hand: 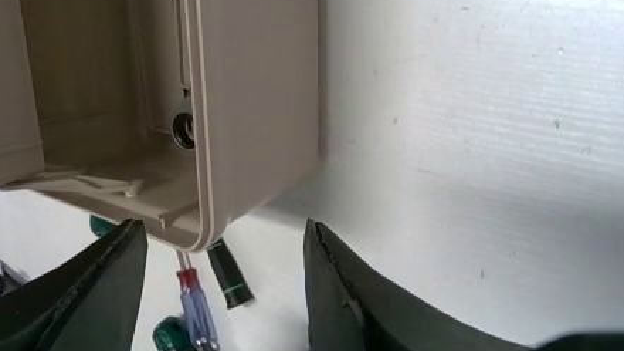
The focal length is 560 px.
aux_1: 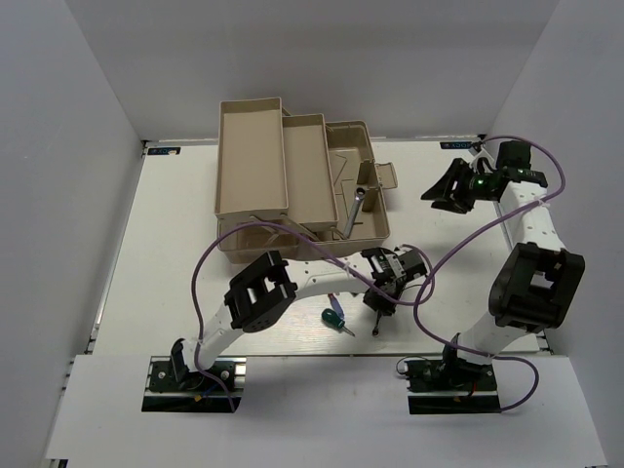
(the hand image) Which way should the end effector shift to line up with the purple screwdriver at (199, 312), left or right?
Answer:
Left.
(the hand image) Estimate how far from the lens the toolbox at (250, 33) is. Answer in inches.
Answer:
10.5 inches.
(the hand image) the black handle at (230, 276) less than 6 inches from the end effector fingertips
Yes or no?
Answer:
No.
